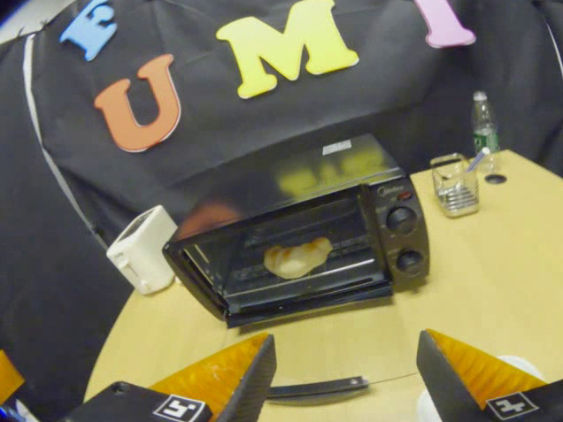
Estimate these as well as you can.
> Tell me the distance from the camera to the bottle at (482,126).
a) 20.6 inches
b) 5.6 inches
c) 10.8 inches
a
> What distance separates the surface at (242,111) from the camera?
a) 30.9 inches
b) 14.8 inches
a
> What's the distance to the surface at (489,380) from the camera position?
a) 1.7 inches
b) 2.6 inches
b
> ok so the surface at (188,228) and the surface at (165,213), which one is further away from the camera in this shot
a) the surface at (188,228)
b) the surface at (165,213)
b
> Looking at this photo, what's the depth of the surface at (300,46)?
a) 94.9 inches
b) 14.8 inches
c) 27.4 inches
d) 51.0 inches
c
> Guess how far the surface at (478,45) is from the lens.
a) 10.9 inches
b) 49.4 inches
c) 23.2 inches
c
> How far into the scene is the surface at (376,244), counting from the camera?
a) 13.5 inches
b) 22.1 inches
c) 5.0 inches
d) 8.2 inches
a
